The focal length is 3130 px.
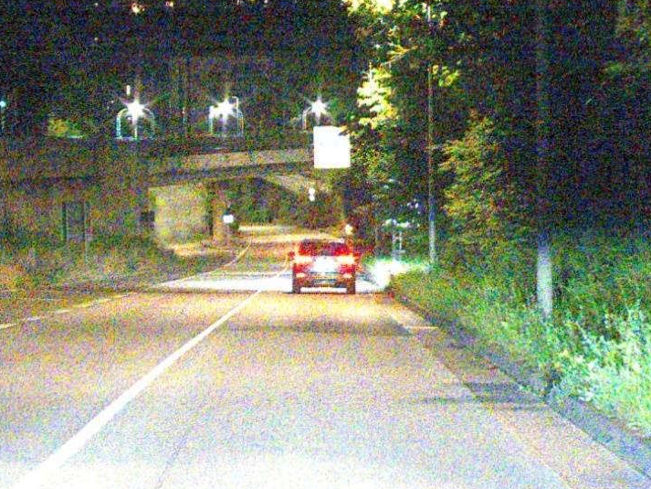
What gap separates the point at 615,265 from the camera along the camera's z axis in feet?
157

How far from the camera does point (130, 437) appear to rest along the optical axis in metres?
23.2

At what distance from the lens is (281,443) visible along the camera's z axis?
73.4ft

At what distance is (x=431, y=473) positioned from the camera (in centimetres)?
1970

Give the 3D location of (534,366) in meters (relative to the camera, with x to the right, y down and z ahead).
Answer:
(2.25, 1.29, 33.56)

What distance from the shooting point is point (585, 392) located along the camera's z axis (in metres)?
25.8

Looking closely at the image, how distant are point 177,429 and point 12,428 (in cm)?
128

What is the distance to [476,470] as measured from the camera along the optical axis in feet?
66.0

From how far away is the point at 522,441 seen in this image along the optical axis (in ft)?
75.6

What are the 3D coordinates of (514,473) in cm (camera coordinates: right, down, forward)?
(119, 143, 1971)

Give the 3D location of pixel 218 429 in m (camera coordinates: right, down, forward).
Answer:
(-0.83, 1.42, 24.23)

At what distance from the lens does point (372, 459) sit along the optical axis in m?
21.0

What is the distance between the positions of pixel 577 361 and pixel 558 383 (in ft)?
2.86

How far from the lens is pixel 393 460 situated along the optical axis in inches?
826
